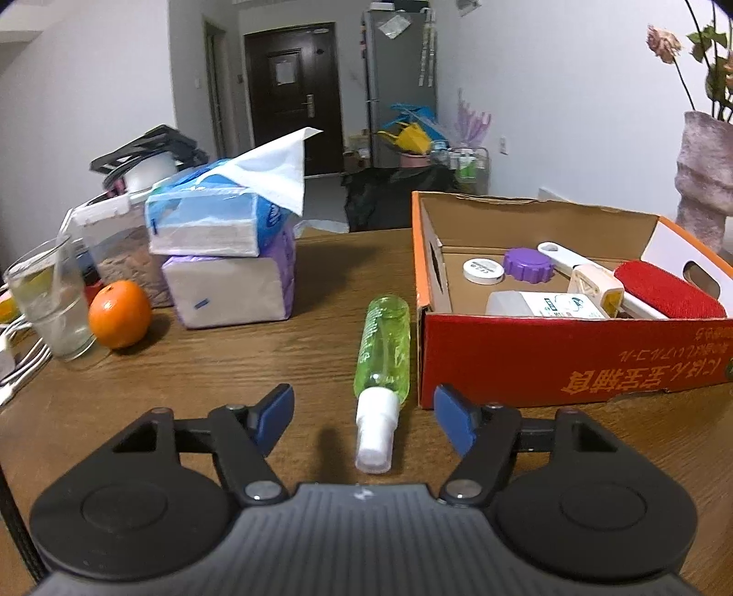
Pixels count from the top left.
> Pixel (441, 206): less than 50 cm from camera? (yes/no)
Yes.
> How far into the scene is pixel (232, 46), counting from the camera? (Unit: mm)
The depth is 2973 mm.
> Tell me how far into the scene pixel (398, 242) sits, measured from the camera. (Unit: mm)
Maybe 404 mm.
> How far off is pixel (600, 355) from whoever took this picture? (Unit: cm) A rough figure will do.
Depth: 16 cm.
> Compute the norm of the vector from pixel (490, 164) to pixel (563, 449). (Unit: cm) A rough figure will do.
198 cm
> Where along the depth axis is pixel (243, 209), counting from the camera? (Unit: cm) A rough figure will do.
The camera is 23 cm from pixel (243, 209).
